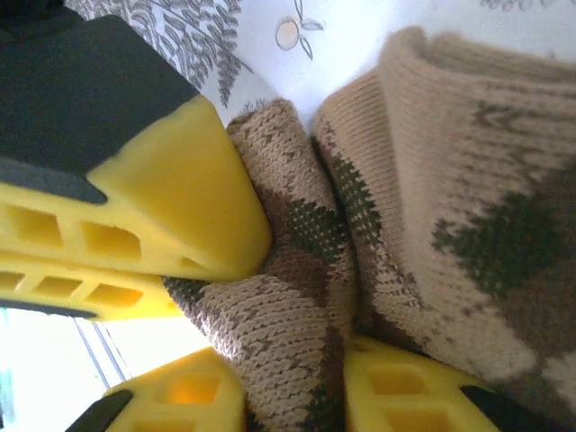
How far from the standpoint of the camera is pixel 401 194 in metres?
0.068

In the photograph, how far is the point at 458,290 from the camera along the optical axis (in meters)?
0.063

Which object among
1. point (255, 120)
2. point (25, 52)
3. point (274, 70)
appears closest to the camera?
point (25, 52)

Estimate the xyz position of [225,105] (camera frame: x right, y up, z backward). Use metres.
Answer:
(-0.022, 0.037, -0.118)

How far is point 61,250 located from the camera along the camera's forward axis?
0.066 meters

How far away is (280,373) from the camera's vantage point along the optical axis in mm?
64

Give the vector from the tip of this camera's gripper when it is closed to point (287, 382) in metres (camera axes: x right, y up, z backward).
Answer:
(-0.002, 0.005, 0.030)

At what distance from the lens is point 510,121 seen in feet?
0.174

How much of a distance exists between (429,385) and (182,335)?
123 mm

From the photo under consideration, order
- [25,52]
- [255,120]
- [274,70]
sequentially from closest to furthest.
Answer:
1. [25,52]
2. [255,120]
3. [274,70]

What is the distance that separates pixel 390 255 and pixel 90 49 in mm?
73

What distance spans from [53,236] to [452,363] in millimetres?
82

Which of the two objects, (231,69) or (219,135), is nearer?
(219,135)

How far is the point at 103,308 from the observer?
0.271ft

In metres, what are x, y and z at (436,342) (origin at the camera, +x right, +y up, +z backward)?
(0.030, -0.026, -0.072)

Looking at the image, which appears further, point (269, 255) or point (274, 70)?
point (274, 70)

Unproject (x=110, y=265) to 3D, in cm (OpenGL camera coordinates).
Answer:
(-3.6, -1.0, -7.0)

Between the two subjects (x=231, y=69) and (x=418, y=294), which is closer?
(x=418, y=294)

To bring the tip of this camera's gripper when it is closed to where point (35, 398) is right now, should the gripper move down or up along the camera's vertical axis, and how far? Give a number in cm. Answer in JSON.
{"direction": "down", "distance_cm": 17.7}

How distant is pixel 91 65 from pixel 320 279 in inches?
2.44

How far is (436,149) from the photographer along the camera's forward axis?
0.060 m

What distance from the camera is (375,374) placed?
0.226ft

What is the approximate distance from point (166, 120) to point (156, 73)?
1.5cm

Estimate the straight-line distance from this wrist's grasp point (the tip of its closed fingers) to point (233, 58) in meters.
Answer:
0.091

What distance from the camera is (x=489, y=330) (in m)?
0.062

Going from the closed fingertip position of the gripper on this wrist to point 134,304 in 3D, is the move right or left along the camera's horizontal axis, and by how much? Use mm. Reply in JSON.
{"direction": "left", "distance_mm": 38}

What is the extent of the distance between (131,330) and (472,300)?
0.189 meters
